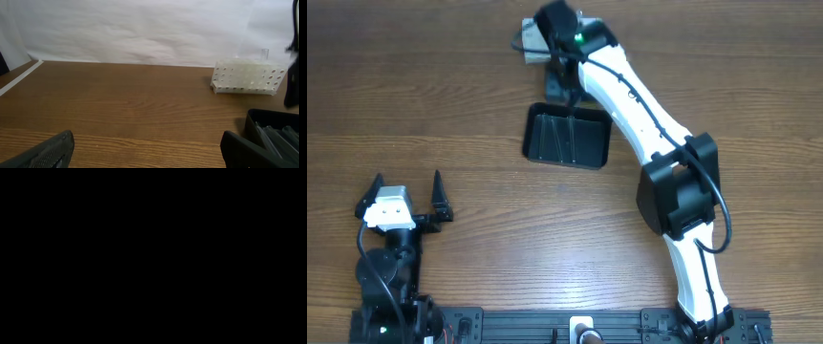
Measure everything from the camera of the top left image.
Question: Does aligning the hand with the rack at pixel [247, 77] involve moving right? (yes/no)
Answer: Yes

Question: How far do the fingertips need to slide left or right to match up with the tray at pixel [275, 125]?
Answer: 28.1 centimetres right

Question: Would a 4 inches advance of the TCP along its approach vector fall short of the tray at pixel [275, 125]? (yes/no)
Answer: Yes

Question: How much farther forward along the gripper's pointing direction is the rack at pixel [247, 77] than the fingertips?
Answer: 33.2 centimetres

